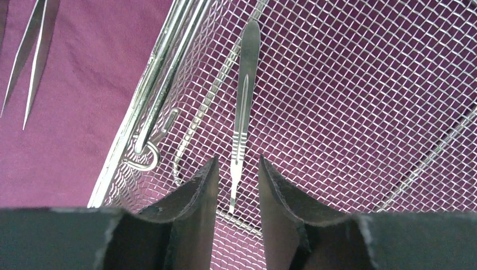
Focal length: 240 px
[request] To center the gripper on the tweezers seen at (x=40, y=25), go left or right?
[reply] Left
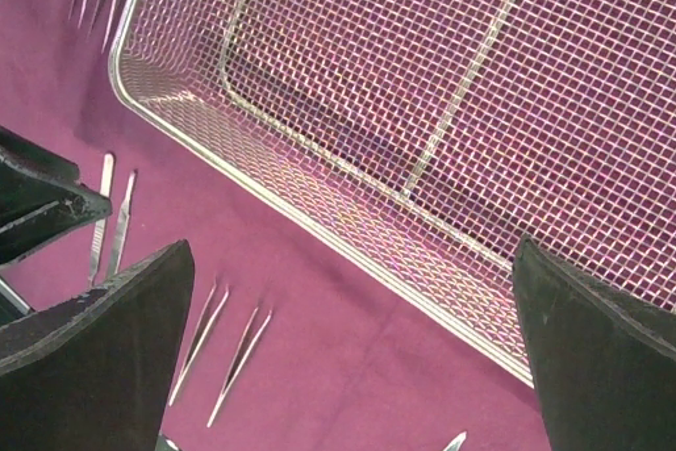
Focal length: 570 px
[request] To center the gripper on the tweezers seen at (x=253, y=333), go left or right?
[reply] Left
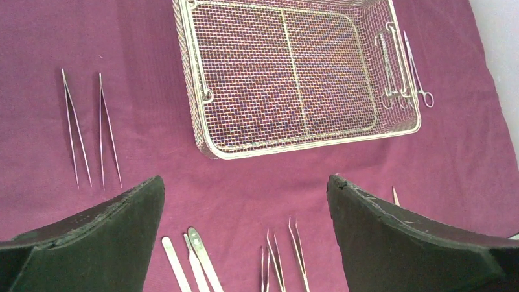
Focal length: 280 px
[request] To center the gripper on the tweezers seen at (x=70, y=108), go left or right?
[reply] Left
